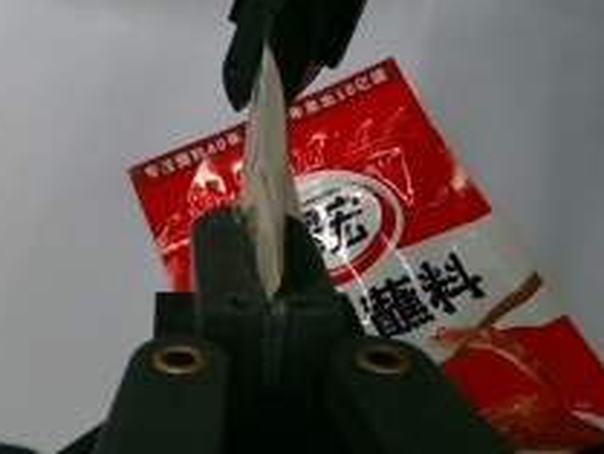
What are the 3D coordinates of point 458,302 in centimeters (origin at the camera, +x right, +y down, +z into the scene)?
(6.8, 3.4, 30.1)

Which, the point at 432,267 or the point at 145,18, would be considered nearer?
the point at 432,267

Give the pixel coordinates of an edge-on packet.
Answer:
[270,148]

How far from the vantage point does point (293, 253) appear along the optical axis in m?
0.100

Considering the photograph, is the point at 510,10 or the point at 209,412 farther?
the point at 510,10

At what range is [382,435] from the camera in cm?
6.3

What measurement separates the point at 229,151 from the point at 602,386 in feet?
0.649

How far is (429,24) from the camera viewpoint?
38.0cm

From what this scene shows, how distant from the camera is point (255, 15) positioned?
15.3cm

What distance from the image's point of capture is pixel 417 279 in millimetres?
306

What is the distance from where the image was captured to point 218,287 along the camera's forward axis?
88 mm

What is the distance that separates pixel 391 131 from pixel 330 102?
0.036 m

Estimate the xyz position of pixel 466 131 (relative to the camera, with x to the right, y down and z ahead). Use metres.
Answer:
(0.083, -0.050, 0.347)

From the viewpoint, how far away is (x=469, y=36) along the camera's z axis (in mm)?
375

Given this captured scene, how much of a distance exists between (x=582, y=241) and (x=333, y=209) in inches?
4.45

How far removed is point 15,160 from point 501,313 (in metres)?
0.273

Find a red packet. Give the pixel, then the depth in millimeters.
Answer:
(417, 267), 308 millimeters

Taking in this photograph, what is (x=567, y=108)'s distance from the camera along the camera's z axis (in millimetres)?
351

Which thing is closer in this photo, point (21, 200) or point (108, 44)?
point (21, 200)
